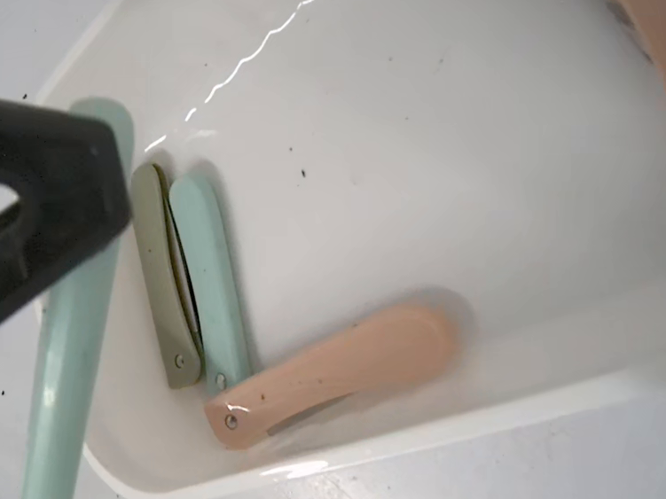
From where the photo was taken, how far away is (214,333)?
0.254 metres

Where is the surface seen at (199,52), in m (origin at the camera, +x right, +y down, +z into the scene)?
(-0.056, -0.075, 0.247)

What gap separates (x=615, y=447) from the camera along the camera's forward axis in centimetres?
20.1

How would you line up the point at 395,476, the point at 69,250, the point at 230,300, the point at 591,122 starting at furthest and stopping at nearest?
the point at 230,300, the point at 395,476, the point at 591,122, the point at 69,250

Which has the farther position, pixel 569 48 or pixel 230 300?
pixel 230 300

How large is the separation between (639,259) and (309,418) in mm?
109

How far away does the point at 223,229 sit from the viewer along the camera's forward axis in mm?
261

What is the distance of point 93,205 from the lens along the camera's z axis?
8.6cm

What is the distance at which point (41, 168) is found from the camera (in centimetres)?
8.0

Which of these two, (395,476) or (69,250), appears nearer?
(69,250)

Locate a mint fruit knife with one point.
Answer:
(59,383)

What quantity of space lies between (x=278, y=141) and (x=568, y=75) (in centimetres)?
9.8

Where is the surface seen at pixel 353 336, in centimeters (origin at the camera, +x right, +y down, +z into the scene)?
(0.5, 2.9, 22.1)

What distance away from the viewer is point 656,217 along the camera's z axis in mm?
198

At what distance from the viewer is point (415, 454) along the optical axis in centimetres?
22.7

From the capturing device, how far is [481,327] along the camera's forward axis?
0.710ft

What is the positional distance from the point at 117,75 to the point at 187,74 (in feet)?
0.105
